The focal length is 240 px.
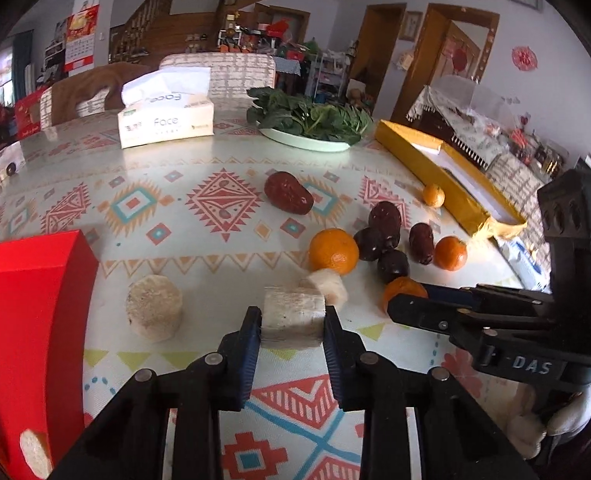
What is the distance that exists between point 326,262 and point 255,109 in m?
0.312

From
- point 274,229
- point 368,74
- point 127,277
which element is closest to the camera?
point 127,277

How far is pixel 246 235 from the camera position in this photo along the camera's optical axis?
18.8 cm

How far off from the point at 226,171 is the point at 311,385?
0.224 metres

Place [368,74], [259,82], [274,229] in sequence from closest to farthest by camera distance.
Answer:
[274,229]
[259,82]
[368,74]

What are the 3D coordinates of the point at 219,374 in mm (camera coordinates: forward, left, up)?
(68, 26, -45)

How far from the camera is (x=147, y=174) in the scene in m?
0.223

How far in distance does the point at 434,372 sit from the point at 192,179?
0.833 ft

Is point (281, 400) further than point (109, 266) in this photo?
No

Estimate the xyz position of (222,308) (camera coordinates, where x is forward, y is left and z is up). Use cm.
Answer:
(14.0, 4.6, -4.3)

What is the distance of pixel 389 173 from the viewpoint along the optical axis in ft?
1.111

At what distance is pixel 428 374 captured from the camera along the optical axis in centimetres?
6.3

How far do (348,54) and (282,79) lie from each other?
1253 mm

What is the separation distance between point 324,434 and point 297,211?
0.173m

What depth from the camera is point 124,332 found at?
11.0 centimetres

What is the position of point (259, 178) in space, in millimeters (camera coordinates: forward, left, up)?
(251, 39, 66)

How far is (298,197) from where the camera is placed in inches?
8.05

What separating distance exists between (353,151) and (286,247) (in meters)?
0.258

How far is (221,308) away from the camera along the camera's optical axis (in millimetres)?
139

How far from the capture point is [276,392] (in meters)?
0.110

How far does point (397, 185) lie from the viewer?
0.315 meters

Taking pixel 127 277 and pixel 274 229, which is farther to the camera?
pixel 274 229
